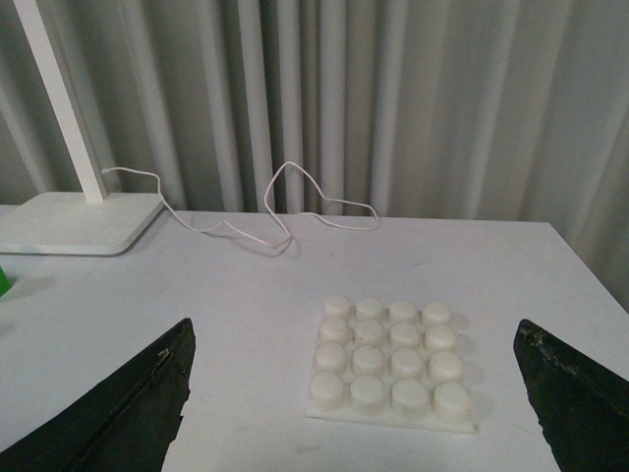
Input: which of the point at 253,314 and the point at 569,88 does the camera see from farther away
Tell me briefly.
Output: I think the point at 569,88.
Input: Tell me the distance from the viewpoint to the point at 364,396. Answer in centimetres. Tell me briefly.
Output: About 30.4 cm.
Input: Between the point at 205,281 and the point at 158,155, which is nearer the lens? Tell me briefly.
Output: The point at 205,281 is the nearer one.
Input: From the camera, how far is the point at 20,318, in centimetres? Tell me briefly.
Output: About 39.9 cm from the camera.
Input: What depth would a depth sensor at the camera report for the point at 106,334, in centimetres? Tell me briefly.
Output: Approximately 37.7 cm.
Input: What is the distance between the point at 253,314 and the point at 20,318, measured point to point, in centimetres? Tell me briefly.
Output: approx 24.0 cm
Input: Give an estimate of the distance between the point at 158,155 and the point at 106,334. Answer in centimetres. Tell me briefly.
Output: Straight line: 32.0 cm.
